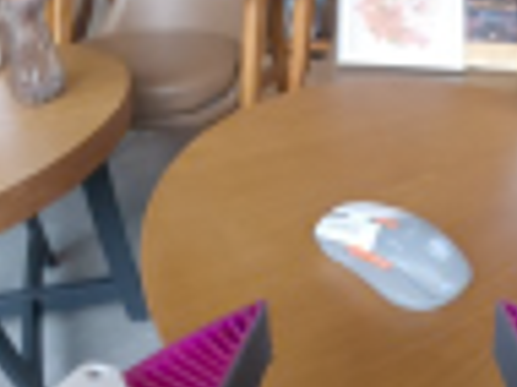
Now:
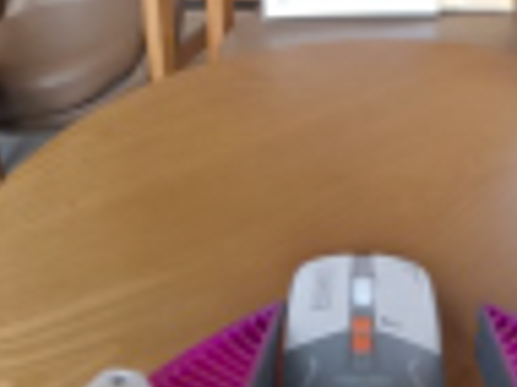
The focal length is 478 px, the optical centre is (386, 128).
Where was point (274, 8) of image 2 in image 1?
[345, 56]
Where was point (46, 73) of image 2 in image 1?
[157, 84]
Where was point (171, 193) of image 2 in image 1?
[322, 145]
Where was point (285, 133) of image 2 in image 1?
[381, 124]
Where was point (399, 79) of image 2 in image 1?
[443, 103]
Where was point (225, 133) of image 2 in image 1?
[346, 121]
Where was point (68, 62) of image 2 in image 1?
[180, 78]
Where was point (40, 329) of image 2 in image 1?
[257, 198]
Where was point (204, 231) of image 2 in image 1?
[346, 162]
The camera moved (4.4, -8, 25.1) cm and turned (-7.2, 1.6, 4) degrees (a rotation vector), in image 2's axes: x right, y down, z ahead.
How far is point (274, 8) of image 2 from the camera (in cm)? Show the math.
Same point in image 1: (345, 56)
Lens distortion: too large to triangulate
Estimated depth ≈ 71.2 cm
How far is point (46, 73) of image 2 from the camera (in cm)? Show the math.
Same point in image 1: (157, 84)
Lens distortion: too large to triangulate
Estimated depth ≈ 58.2 cm
